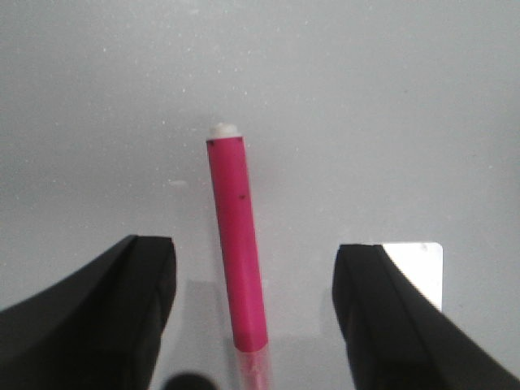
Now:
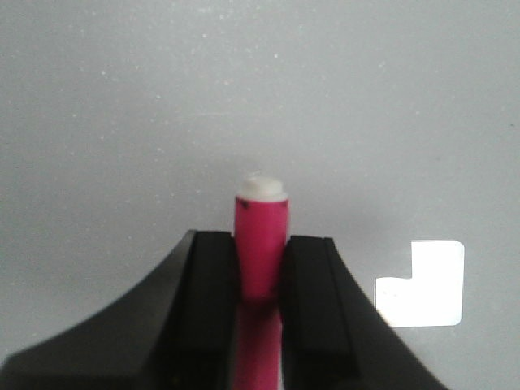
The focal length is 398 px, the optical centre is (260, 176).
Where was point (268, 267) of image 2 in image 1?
[242, 190]
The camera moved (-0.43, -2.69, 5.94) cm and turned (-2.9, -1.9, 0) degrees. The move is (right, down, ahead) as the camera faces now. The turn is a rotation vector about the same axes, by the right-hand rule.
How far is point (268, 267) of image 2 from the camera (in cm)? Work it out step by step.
Match in image 1: (242, 190)
Lens distortion: small
Without the rotation = (242, 190) rotated by (2.9, 1.9, 0) degrees = (255, 170)
Shift in y = 170 − 267 = -97 px
Pixels from centre = 170 − 176 = -6 px
Depth = (focal length × move down − pixels from centre × move ahead) ÷ shift = (398 × (-2.69) − (-6) × 5.94) ÷ (-97) = (-1070.62 − (-35.64)) ÷ (-97) = -1034.98 ÷ (-97) = 10.7 cm
